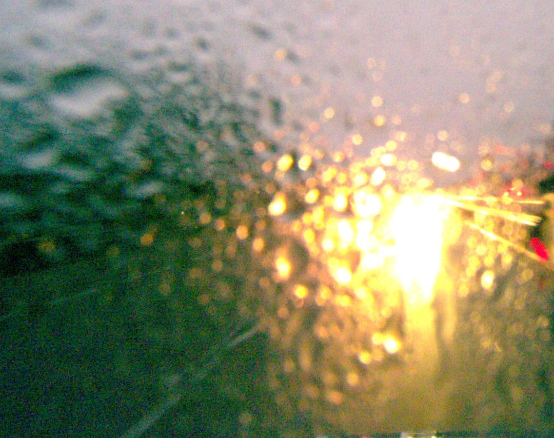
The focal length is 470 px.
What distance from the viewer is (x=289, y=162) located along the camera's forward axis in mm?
51942

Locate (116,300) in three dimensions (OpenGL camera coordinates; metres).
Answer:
(-2.59, -1.40, -9.29)

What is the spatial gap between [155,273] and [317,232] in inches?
432

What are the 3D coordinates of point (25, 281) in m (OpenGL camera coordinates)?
(-5.38, -1.39, -12.69)

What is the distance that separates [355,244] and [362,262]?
432 cm

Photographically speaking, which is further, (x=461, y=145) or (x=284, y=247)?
(x=461, y=145)

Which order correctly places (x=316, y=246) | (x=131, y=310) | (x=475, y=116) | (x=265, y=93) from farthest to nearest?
(x=265, y=93)
(x=475, y=116)
(x=316, y=246)
(x=131, y=310)

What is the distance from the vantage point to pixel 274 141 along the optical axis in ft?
115

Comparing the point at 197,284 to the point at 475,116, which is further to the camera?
the point at 475,116

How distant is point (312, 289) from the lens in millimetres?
8733

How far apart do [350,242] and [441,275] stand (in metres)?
7.84

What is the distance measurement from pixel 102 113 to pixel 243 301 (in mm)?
19598

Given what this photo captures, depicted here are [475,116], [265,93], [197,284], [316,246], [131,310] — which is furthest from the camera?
[265,93]

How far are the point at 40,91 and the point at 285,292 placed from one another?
20537 mm

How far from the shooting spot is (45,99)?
80.4 feet

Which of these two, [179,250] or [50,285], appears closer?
[50,285]

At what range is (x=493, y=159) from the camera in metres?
21.8

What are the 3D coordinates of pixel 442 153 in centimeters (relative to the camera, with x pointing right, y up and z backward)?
(848, 339, -2272)

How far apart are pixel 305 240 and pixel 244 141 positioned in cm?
1503

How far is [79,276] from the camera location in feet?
41.9

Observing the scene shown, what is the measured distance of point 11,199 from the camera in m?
20.4

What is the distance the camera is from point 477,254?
1147 cm

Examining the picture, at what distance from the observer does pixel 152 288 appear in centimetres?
1032
